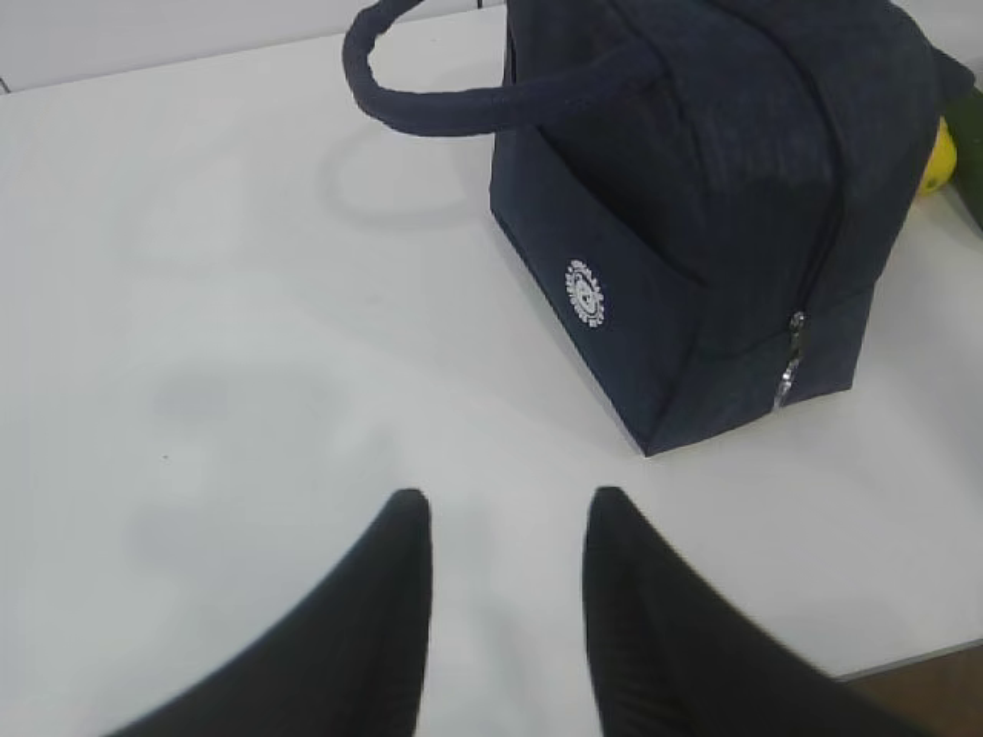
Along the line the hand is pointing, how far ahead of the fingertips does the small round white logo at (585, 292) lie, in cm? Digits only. 26.5
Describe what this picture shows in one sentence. A navy fabric bag with a round white logo stands on a white tabletop, with a yellow object and a dark green one partly visible behind it and two dark gripper fingers in the foreground.
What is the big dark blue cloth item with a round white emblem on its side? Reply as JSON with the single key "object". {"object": "bag"}
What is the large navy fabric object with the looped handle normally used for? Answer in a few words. Carrying things
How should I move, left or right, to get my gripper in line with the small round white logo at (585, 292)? right
